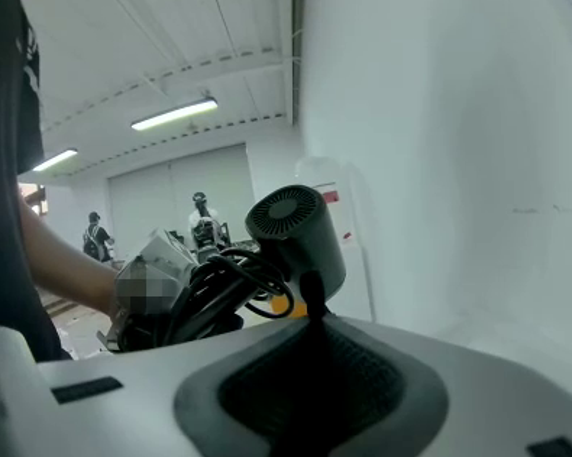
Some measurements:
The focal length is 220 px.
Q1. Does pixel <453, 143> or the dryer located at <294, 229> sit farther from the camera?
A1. pixel <453, 143>

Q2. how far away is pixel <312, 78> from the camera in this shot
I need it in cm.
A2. ~162.4 cm

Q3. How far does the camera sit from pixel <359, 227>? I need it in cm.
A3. ~109.9 cm

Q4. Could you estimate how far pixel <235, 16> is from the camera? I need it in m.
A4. ~1.426 m

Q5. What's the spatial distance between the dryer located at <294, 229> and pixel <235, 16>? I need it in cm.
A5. ~230.1 cm

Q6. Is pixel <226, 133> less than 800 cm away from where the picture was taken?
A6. yes

